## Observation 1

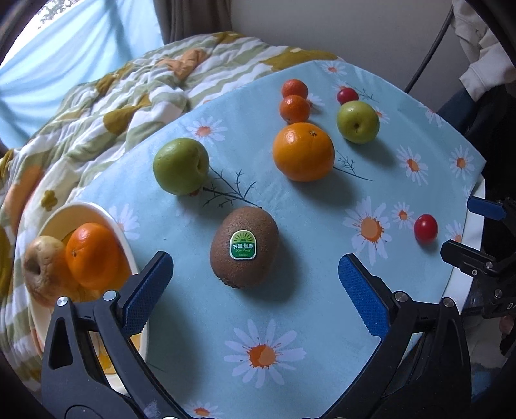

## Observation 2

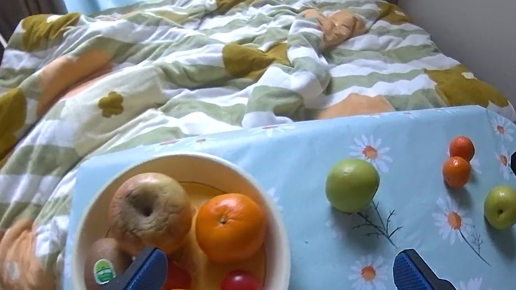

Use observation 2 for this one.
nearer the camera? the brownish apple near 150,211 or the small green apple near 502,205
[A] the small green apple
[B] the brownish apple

B

